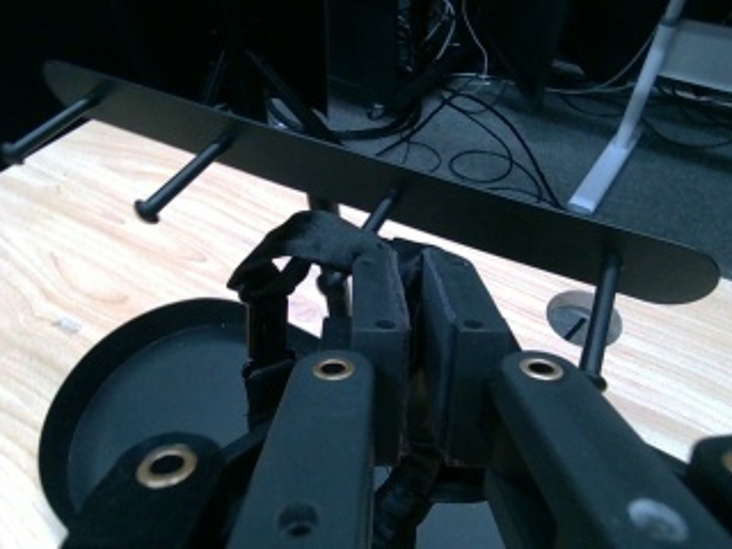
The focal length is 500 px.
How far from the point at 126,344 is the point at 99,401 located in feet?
0.127

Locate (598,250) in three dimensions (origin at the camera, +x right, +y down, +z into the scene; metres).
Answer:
(0.064, -0.007, 0.136)

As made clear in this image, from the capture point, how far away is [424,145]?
1.587 meters

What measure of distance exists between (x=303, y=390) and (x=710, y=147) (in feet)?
6.092

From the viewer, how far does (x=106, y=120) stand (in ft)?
0.664

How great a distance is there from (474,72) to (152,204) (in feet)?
6.095

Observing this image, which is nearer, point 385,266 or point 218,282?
point 385,266

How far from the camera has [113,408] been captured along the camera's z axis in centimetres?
31.1

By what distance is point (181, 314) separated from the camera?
0.337 metres

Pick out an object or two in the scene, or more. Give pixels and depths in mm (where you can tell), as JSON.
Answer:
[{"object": "black strap", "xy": [300, 257]}, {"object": "pegs", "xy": [380, 211], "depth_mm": 149}]

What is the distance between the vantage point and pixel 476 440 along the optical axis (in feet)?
0.259

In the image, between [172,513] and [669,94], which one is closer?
[172,513]

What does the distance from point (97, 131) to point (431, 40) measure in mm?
1423

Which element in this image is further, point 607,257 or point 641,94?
point 641,94

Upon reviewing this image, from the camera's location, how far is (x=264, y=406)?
109 mm

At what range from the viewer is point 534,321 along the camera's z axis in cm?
34.2

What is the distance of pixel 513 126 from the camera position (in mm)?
1616

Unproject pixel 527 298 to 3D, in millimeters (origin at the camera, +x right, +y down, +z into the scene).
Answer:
(115, 17, 356)
